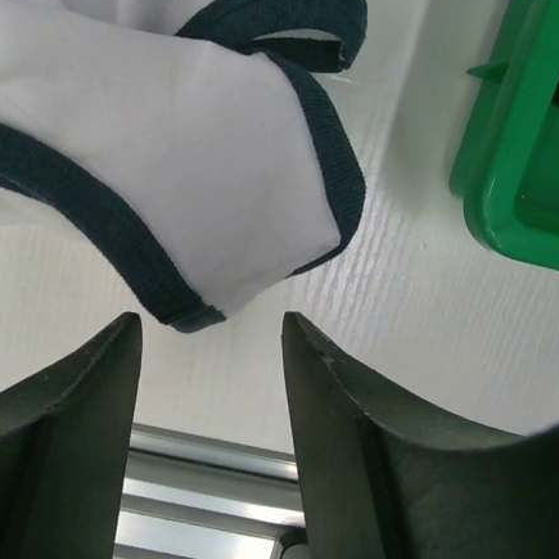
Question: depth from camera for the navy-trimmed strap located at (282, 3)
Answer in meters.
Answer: 0.15 meters.

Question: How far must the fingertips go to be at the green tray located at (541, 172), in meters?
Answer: 0.16 meters.

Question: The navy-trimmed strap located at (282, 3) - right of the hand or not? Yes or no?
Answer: Yes.

